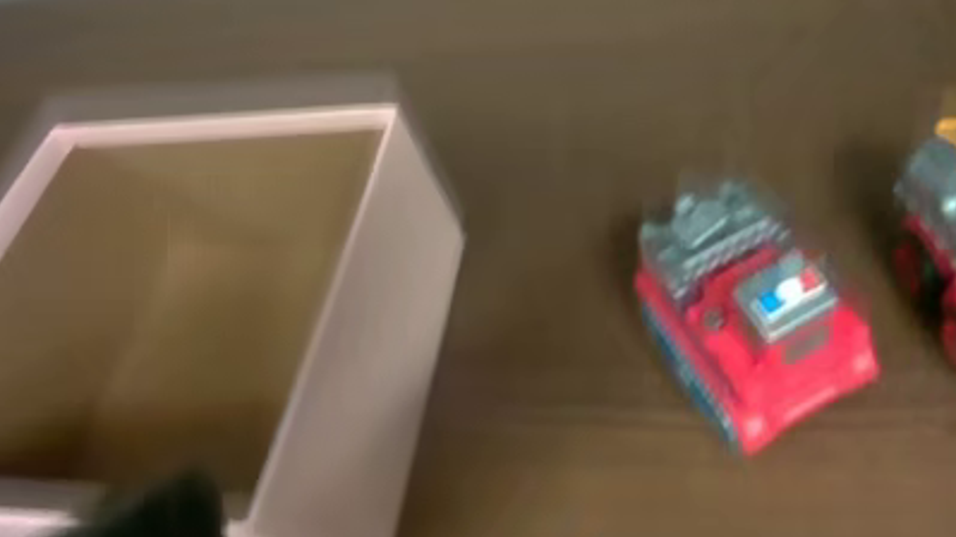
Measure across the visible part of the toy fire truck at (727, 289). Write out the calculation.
Actual span ≈ 9.8 cm
Edge pixels: (672, 214), (814, 409)
Apparent span = √((814 - 672)² + (409 - 214)²) = 241 px
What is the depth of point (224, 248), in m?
0.450
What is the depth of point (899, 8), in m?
0.482
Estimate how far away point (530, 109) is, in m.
0.483
